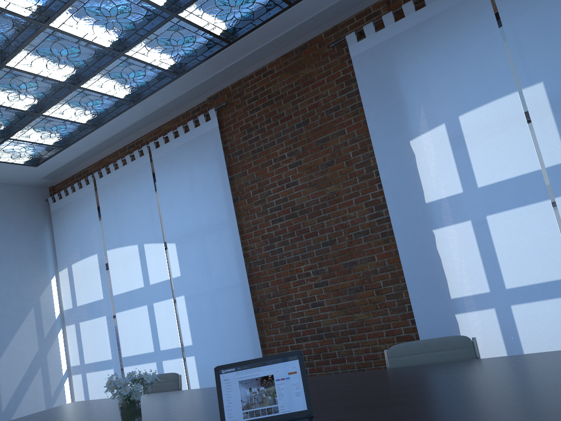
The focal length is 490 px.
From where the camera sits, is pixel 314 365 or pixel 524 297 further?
pixel 314 365

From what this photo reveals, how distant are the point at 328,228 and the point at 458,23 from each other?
221 cm

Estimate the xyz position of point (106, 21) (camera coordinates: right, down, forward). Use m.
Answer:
(-1.53, -1.83, 4.25)

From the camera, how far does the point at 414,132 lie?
4.44 m

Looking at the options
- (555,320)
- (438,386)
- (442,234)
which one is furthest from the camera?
(442,234)

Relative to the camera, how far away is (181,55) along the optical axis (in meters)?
5.02

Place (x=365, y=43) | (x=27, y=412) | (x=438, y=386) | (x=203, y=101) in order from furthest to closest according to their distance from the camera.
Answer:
(x=27, y=412), (x=203, y=101), (x=365, y=43), (x=438, y=386)

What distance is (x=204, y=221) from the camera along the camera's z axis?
593cm

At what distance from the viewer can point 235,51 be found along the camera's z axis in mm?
5118

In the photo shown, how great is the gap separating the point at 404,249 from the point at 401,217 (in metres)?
0.30

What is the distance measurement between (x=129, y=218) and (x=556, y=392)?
19.6 ft

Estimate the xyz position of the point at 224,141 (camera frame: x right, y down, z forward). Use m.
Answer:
(-0.67, -1.06, 5.86)

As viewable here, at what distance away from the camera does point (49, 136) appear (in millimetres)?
6232

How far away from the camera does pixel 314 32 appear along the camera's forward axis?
16.6 ft

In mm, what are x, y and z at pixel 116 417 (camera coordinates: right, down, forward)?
(-1053, 1206, 3115)

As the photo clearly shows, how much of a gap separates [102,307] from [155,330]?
1.18 meters

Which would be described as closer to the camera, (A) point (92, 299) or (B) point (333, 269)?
(B) point (333, 269)

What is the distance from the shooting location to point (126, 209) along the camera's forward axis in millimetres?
6789

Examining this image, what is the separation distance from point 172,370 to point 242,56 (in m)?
3.92

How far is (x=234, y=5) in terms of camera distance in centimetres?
440

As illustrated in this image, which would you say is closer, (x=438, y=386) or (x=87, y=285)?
(x=438, y=386)

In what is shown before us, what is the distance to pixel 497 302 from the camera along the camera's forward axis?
4.02m

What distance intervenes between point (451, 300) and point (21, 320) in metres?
6.12
